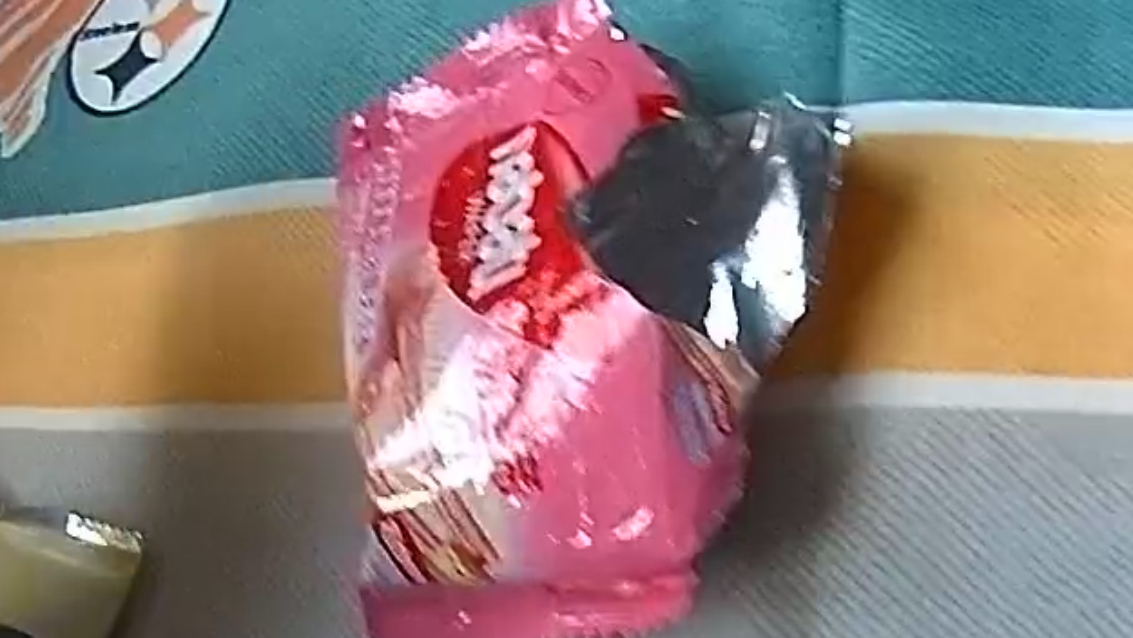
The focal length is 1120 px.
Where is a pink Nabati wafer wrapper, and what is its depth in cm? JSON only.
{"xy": [535, 350], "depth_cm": 15.6}
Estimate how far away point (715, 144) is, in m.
0.177
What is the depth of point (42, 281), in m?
0.247
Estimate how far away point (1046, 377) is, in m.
0.174
